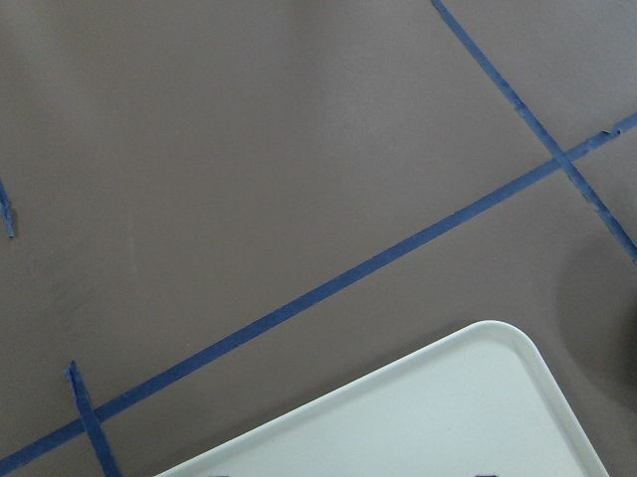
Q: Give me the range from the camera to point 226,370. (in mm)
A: It's roughly 321 mm from the lens.
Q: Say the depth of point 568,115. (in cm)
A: That's 38.6 cm.
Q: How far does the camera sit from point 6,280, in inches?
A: Maybe 13.2 in.
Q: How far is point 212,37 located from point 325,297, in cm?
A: Looks like 24.6 cm.
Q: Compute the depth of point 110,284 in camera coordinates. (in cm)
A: Around 33.6 cm.
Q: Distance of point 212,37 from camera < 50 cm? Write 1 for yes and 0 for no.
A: 1
